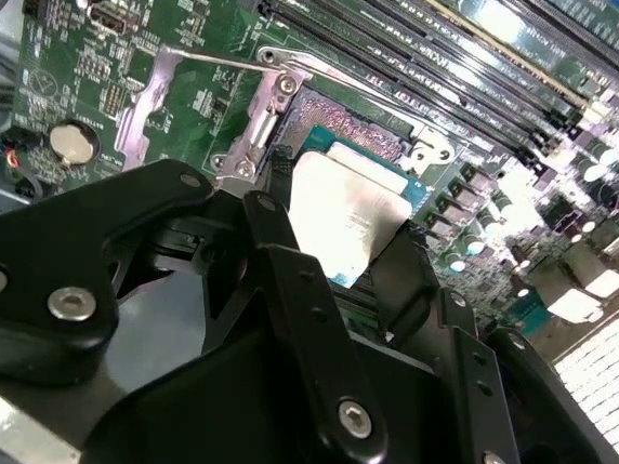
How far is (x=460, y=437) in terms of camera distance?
70 millimetres

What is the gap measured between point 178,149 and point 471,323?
0.158 m

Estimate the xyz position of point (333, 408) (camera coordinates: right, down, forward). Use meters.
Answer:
(0.003, 0.025, 0.060)

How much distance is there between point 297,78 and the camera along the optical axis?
0.184 m

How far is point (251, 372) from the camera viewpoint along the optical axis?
0.226 ft

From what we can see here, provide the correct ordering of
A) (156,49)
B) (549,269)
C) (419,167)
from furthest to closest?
(549,269) → (419,167) → (156,49)

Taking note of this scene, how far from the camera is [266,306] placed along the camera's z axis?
0.084m

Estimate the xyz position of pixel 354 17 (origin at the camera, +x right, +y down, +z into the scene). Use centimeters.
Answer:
(1.8, -8.6, 17.2)

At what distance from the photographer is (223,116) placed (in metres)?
0.199

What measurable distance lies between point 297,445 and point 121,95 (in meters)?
0.183

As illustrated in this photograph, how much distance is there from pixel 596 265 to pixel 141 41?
0.242 meters

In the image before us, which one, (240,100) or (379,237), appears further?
(240,100)

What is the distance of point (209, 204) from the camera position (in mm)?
107

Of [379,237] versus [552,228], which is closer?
[379,237]

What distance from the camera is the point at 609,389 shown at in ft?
0.676

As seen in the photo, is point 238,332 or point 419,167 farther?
point 419,167

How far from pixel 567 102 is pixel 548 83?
1.2 centimetres

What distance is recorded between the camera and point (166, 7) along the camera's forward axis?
174mm

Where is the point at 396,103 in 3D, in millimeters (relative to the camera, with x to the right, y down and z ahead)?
(39, -58, 193)

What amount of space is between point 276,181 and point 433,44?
100mm

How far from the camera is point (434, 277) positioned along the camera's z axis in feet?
0.423

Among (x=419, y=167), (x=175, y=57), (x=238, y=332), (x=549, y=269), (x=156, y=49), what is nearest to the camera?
(x=238, y=332)

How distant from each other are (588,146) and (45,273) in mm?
227
